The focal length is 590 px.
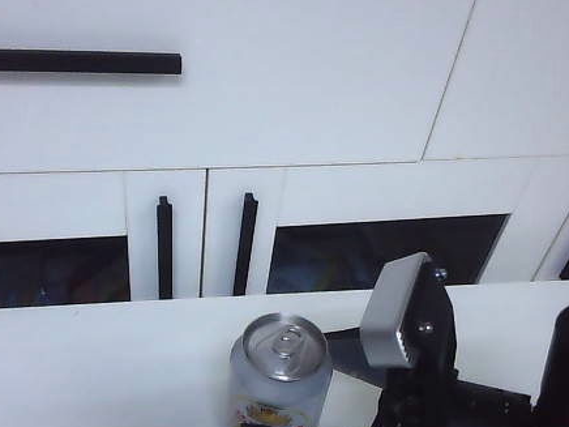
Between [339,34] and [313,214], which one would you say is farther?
[313,214]

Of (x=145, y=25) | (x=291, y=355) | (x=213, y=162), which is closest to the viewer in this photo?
(x=291, y=355)

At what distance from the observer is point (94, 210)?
0.51 meters

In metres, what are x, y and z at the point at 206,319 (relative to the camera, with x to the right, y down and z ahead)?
(-0.070, 0.095, 0.525)

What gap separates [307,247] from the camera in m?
0.60

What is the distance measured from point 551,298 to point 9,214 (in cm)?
52.2

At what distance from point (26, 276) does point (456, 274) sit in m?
0.46

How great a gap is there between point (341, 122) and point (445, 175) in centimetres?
13.4

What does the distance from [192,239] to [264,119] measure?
139mm

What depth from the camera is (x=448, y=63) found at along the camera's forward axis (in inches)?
19.84

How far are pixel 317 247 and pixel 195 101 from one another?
8.27 inches

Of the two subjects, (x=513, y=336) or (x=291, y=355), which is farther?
(x=513, y=336)

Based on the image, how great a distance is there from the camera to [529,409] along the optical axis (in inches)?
12.61

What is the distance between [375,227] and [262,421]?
292 mm

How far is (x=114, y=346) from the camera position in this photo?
488 millimetres

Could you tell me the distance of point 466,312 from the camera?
0.57m

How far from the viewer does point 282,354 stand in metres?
0.36

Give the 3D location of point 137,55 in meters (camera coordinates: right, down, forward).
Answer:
(-0.104, -0.112, 0.426)

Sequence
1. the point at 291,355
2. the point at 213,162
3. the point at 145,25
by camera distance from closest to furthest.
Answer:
the point at 291,355
the point at 145,25
the point at 213,162

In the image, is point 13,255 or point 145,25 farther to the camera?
point 13,255

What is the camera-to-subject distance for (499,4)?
18.96 inches

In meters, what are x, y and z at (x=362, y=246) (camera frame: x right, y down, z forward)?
(0.081, 0.034, 0.618)

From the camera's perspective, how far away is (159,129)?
1.570ft
